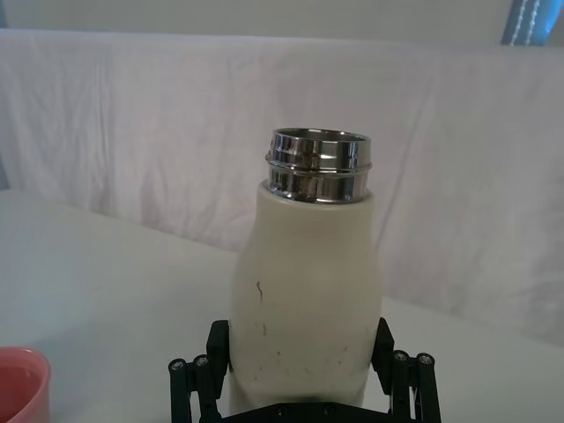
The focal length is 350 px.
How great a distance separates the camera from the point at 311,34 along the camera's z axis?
684 mm

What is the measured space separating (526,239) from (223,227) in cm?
43.4

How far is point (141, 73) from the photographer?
0.57 metres

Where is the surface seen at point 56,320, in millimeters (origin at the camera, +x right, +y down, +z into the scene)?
(-234, 106, 352)

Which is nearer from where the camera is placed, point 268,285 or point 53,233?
point 268,285

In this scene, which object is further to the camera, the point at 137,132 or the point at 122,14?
the point at 122,14

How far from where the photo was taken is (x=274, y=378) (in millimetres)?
142

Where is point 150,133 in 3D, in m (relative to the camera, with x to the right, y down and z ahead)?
(-0.234, -0.145, 0.600)

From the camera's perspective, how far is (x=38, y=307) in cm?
36.9

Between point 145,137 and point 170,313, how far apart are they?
356 millimetres

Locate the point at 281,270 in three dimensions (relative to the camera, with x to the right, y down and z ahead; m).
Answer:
(-0.001, 0.020, 0.132)

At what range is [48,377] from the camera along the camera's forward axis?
18.6 centimetres

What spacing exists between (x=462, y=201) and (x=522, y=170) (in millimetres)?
71

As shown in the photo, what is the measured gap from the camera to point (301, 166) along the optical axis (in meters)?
0.12

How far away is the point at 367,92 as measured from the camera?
436 mm

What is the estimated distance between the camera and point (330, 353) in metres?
0.14

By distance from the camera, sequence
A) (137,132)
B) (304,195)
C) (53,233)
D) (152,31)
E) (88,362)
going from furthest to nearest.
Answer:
(152,31), (137,132), (53,233), (88,362), (304,195)

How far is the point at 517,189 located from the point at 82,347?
1.613 feet

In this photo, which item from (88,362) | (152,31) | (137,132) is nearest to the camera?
(88,362)

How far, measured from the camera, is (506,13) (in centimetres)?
53.8

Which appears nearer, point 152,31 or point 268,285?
point 268,285

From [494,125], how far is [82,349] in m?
0.49

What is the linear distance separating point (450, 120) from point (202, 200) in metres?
0.40
